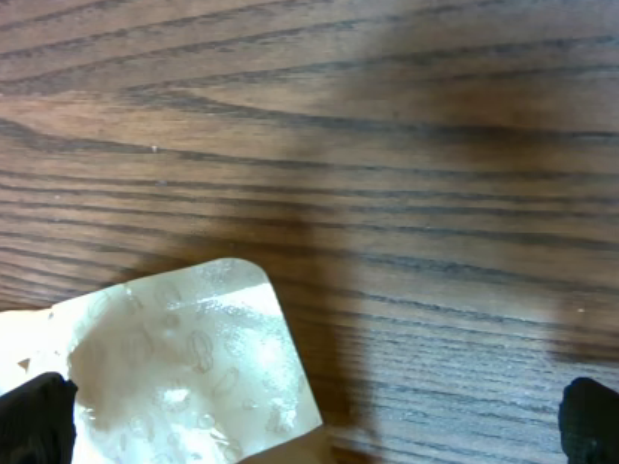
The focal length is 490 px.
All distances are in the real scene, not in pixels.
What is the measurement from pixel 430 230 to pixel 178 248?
68 millimetres

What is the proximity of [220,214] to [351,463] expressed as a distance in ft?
0.253

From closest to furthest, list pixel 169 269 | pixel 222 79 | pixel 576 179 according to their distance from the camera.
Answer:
pixel 576 179 < pixel 222 79 < pixel 169 269

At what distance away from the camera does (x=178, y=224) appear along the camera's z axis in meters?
0.130

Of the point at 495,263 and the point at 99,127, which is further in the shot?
the point at 99,127

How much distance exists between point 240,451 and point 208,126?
7.5cm

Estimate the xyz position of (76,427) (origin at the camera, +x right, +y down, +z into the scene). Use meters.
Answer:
(-0.051, 0.043, 0.108)

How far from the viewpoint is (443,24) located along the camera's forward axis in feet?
0.307

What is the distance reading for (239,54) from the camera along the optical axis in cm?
11.0

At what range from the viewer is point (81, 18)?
122mm

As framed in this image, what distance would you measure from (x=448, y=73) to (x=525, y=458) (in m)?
0.092

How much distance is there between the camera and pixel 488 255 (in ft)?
0.341

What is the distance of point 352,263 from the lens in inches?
4.56

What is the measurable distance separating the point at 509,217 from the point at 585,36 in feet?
0.121

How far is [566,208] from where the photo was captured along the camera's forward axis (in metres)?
0.096

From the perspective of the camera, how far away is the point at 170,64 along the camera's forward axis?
0.384 ft

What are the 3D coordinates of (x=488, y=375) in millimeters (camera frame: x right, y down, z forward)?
(42, 34, 112)

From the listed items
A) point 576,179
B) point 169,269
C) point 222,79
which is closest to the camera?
point 576,179

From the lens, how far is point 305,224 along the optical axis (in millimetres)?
117

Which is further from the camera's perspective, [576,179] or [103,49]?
[103,49]

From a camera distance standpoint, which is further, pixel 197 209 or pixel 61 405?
pixel 197 209

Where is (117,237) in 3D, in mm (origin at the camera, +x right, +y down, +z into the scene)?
(-54, 2, 139)
